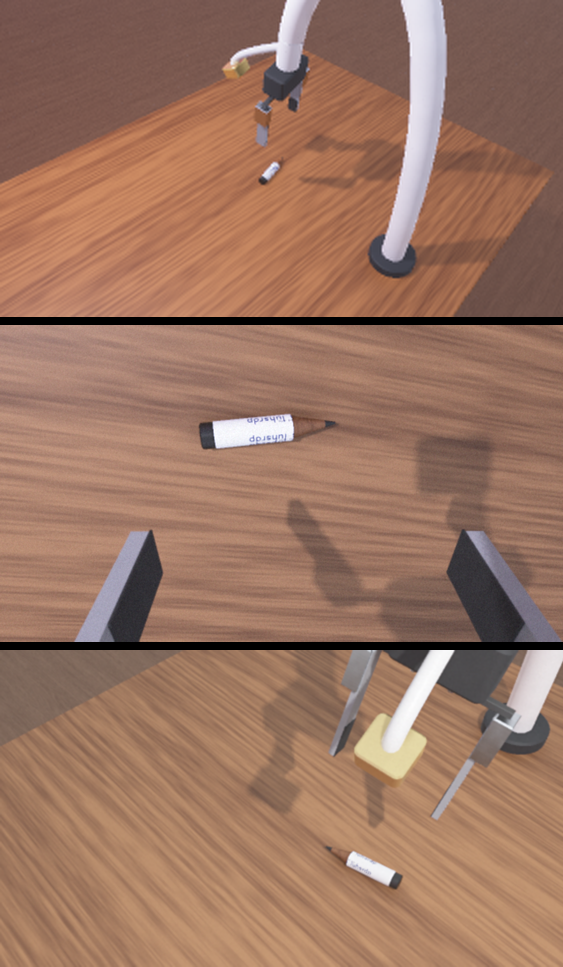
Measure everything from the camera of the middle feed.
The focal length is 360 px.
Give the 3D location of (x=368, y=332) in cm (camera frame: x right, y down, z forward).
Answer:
(6.1, -10.5, 24.9)

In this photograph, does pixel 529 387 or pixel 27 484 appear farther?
pixel 529 387

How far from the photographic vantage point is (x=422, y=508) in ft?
1.02

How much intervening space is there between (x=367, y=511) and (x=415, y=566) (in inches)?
3.17

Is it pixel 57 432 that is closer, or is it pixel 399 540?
pixel 57 432

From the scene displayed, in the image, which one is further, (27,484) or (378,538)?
(378,538)

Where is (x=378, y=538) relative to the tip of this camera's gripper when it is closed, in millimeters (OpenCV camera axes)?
(77, 23, 185)

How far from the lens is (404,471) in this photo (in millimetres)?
296

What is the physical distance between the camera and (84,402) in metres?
0.24

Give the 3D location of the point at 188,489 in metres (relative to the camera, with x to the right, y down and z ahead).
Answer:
(-0.070, 0.005, 0.272)

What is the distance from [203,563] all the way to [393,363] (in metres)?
0.21

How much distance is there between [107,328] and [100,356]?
1.7 cm

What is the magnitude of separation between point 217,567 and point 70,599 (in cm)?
11.9

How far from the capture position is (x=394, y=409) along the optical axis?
274 millimetres

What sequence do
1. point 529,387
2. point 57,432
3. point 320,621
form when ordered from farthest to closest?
point 320,621, point 529,387, point 57,432

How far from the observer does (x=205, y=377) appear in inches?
9.59

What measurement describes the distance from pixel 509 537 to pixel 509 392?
14.0 centimetres

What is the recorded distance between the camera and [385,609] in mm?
351

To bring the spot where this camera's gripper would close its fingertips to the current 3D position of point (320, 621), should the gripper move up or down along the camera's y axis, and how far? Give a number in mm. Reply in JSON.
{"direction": "down", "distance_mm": 107}

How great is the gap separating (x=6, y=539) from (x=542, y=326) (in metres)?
0.43

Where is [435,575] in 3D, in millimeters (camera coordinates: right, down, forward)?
(148, 88, 345)

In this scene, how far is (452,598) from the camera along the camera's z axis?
14.15 inches

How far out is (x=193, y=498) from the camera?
27.5 cm

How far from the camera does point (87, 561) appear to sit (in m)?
0.28

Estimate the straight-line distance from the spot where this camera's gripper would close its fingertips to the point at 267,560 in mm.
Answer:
181

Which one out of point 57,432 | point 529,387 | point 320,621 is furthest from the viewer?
point 320,621

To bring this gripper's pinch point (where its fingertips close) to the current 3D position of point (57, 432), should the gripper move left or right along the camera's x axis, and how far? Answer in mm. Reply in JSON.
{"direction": "left", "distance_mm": 160}
